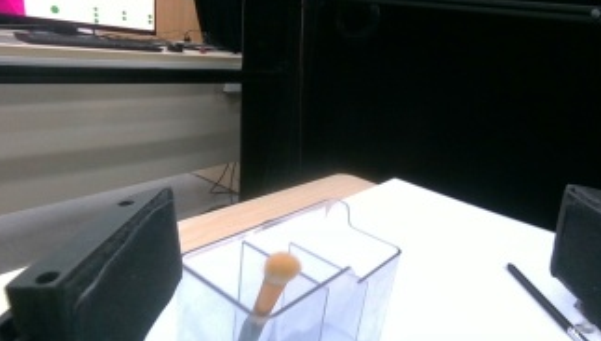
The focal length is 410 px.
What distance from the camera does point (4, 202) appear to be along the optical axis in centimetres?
128.3

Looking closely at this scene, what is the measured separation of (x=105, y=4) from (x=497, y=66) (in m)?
1.419

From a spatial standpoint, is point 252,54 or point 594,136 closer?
point 594,136

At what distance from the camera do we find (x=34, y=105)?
4.142 ft

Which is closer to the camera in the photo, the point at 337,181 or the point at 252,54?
the point at 337,181

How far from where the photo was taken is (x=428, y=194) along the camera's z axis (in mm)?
609

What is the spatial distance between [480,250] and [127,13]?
1.656 meters

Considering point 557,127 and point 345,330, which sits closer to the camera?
point 345,330

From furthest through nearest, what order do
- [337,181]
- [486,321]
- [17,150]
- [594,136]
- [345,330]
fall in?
[17,150], [594,136], [337,181], [486,321], [345,330]

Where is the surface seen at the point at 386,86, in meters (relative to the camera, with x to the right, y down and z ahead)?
(0.302, -0.295, 1.408)

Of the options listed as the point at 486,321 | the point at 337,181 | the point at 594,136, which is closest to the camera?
the point at 486,321

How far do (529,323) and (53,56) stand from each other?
1.367 meters

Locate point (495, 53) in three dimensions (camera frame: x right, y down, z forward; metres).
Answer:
(0.568, -0.341, 1.138)

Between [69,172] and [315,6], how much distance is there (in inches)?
39.76

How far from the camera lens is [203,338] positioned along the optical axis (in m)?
0.187

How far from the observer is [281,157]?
160.1 centimetres

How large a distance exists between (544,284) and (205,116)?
5.180 ft

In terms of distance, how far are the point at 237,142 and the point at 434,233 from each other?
158.8 cm

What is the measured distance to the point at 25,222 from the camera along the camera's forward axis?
1578 millimetres

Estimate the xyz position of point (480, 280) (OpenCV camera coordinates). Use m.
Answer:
(0.181, 0.110, 0.390)

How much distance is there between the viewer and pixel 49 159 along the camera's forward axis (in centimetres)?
134.5

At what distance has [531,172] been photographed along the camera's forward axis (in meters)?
1.123

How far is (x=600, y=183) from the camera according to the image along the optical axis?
101.3 centimetres
